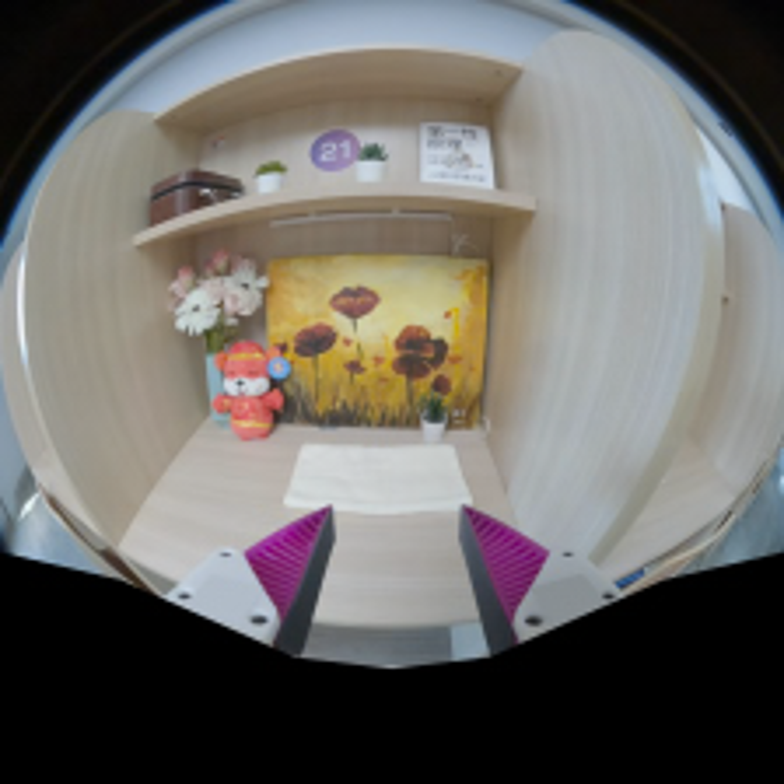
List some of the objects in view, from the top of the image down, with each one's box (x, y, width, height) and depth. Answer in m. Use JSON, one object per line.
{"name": "white book", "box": [420, 122, 74, 67], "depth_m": 0.478}
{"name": "purple round sign", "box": [312, 130, 48, 42], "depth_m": 0.520}
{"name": "small potted plant", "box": [357, 144, 31, 38], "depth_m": 0.403}
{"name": "small potted plant", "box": [256, 161, 31, 31], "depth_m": 0.414}
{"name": "brown wooden box", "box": [150, 168, 92, 56], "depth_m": 0.358}
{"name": "pink and white flowers", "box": [168, 248, 102, 102], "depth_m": 0.541}
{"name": "yellow poppy painting", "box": [266, 256, 224, 174], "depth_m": 0.652}
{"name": "red plush toy", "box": [214, 340, 73, 101], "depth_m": 0.630}
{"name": "light blue vase", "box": [206, 354, 25, 73], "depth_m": 0.632}
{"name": "small potted plant", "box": [420, 388, 28, 56], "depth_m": 0.660}
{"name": "cream cloth", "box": [284, 444, 188, 70], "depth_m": 0.562}

